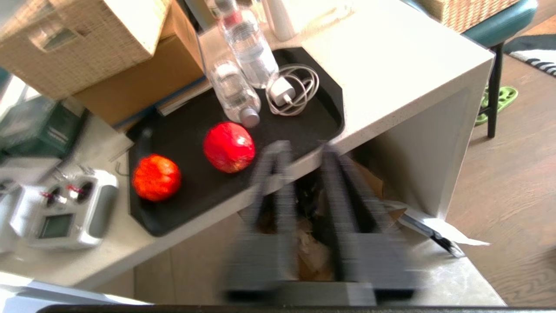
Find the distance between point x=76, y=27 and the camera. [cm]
Around 49.1 centimetres.
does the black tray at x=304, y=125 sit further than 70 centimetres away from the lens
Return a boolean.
False
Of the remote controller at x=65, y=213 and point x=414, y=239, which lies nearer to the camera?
The remote controller at x=65, y=213.
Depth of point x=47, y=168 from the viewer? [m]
Around 0.720 metres.
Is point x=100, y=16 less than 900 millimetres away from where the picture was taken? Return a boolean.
True
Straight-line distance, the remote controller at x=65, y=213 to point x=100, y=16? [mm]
Around 370 millimetres.
